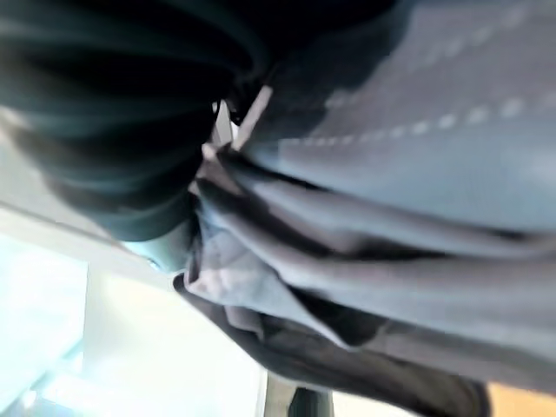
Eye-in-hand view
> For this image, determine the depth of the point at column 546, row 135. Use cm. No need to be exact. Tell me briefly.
About 6 cm.
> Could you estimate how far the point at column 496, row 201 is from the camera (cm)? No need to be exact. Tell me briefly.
About 7 cm.
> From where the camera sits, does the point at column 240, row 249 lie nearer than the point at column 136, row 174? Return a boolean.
False
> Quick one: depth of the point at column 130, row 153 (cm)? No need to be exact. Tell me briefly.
About 7 cm.
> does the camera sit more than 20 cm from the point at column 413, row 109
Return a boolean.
False
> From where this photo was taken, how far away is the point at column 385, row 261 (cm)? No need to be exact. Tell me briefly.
Around 8 cm.
